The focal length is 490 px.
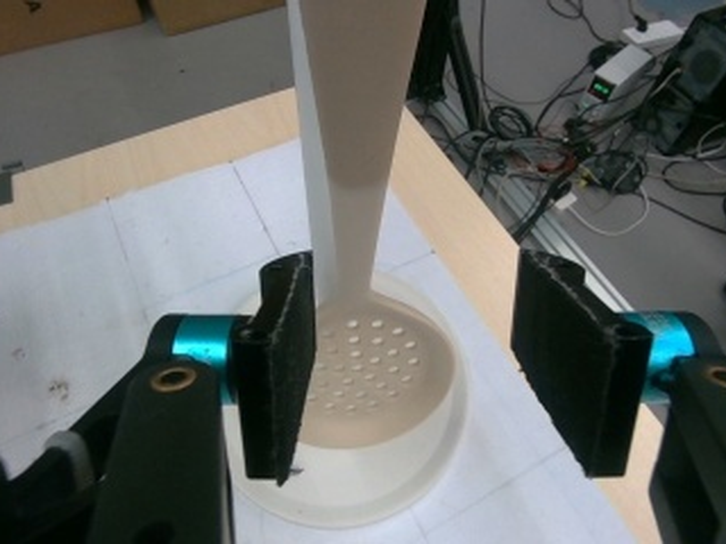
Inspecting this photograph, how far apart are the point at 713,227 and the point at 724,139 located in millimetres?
268

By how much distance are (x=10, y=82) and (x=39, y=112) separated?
0.617ft

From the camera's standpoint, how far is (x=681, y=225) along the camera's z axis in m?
1.290

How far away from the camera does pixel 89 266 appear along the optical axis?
1.452ft

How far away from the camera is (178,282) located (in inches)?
17.20

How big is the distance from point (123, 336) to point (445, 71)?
1.336 m

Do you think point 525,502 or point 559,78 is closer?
point 525,502

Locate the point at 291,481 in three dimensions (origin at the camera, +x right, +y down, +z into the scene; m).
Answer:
(-0.050, 0.147, 0.344)

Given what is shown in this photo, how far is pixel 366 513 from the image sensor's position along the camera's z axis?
33.5cm

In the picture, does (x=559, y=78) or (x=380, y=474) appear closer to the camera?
(x=380, y=474)

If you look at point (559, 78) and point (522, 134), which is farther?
point (559, 78)

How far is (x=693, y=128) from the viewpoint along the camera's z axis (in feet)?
4.317

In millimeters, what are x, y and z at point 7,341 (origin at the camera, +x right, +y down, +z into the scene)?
(-294, 57, 404)

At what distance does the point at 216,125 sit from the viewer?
0.562 m

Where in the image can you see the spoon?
(366,341)

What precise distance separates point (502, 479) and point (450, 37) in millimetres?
1198

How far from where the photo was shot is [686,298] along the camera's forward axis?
1.180 metres

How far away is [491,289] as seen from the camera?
0.455m
